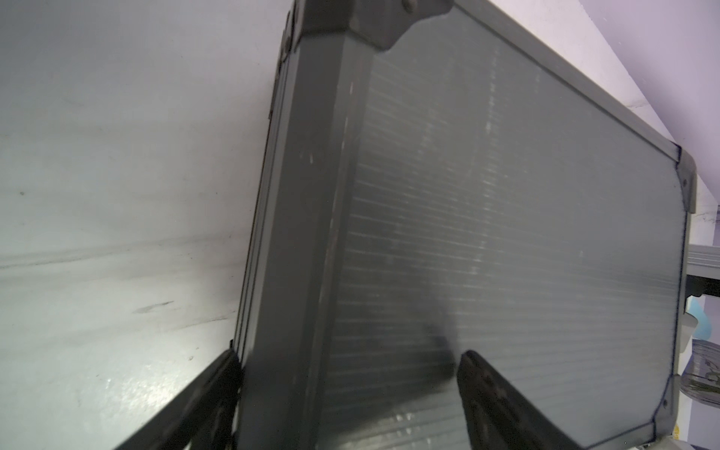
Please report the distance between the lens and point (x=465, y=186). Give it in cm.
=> 9.4 centimeters.
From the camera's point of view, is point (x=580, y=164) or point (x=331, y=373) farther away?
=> Point (x=580, y=164).
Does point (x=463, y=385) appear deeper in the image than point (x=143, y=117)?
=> No.
